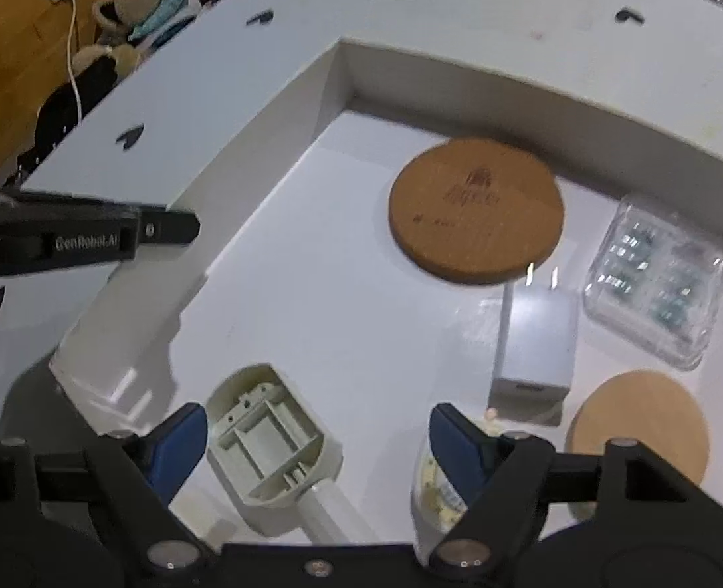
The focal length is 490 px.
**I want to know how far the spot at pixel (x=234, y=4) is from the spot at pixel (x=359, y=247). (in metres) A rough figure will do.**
0.38

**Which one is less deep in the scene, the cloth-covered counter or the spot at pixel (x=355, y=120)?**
no cloth-covered counter in view

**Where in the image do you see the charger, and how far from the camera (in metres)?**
(x=535, y=344), 0.20 meters

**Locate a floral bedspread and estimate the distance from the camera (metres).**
not found

